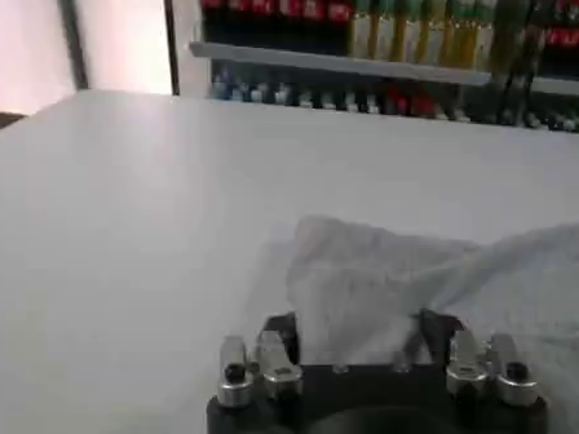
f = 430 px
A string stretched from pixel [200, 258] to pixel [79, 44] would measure 194 cm.
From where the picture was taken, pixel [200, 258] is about 28 cm away.
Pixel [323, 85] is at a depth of 148 cm.
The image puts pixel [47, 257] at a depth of 28 cm.
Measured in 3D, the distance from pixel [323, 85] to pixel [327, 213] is 124 cm.
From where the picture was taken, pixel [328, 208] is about 35 cm away.
